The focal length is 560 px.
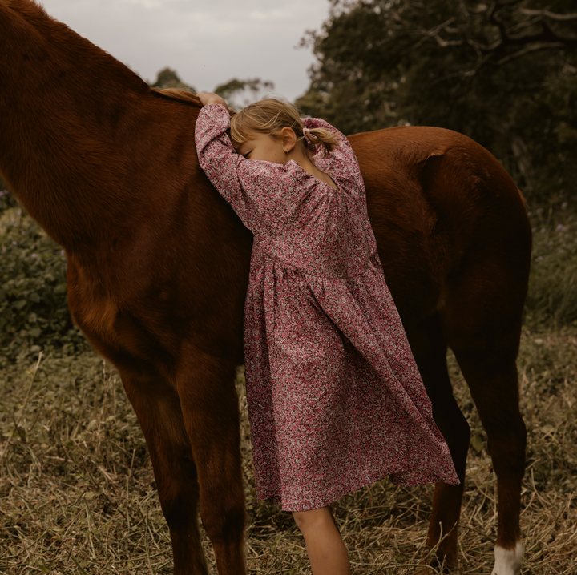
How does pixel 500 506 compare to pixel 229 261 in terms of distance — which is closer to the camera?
pixel 229 261

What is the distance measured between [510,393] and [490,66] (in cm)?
1143

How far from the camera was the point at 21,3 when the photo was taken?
71.3 inches

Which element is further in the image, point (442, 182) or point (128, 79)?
point (442, 182)

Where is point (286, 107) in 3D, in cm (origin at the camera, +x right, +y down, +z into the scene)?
(-1, -61, 190)

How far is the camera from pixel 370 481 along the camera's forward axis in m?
1.90

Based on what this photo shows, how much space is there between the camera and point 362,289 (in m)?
1.90

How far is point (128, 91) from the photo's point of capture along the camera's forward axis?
1.88 meters

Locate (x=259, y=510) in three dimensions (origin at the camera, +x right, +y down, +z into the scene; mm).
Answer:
(-146, 1117, 2820)

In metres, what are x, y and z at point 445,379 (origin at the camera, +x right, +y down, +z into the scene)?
(0.76, 0.44, 2.73)

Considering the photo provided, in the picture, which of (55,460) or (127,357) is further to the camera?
(55,460)

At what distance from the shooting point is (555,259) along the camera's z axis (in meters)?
7.15

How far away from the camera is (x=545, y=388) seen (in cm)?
414

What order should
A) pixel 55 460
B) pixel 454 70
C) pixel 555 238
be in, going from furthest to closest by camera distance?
1. pixel 454 70
2. pixel 555 238
3. pixel 55 460

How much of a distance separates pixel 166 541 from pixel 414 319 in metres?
1.54

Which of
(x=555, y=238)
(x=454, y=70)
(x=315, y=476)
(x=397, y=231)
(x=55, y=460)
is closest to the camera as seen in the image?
(x=315, y=476)

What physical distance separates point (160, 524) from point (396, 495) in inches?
48.3

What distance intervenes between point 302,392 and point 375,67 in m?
12.2

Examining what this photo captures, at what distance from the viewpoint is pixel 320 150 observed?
2061 mm

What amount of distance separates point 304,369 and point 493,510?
6.14 feet

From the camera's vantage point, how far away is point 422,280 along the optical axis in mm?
2273

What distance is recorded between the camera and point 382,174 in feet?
7.40

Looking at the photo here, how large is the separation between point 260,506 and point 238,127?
6.24ft
